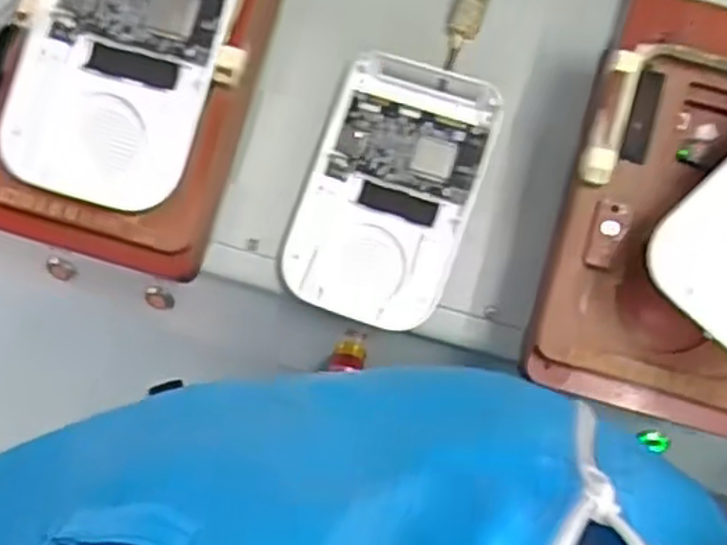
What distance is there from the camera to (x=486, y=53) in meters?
0.541

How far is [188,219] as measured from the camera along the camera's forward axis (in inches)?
17.08

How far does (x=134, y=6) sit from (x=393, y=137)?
17.1 centimetres

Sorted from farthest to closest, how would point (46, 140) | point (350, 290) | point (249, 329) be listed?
point (249, 329)
point (350, 290)
point (46, 140)

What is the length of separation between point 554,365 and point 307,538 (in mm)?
259

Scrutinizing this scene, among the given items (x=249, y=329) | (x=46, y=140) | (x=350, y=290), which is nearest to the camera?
(x=46, y=140)

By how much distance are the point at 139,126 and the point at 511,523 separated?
31.1cm

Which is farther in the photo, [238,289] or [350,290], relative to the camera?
[238,289]

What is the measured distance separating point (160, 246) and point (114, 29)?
120 millimetres

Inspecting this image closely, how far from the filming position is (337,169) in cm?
51.7

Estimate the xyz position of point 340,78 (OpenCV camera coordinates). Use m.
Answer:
(-0.015, -0.124, 0.524)

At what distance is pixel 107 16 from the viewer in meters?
0.442

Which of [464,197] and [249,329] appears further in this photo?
[249,329]

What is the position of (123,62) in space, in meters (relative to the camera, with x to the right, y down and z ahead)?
(-0.131, -0.114, 0.445)

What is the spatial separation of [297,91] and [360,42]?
5.2 centimetres

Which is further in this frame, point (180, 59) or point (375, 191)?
point (375, 191)

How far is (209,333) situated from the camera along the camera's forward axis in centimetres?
56.5

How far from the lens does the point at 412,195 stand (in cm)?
51.6

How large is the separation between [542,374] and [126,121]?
10.20 inches

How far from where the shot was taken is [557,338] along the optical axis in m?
0.430

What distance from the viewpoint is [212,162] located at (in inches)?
17.16

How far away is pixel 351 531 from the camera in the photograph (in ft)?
0.680

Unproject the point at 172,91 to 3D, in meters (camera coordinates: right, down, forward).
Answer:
(-0.103, -0.098, 0.442)
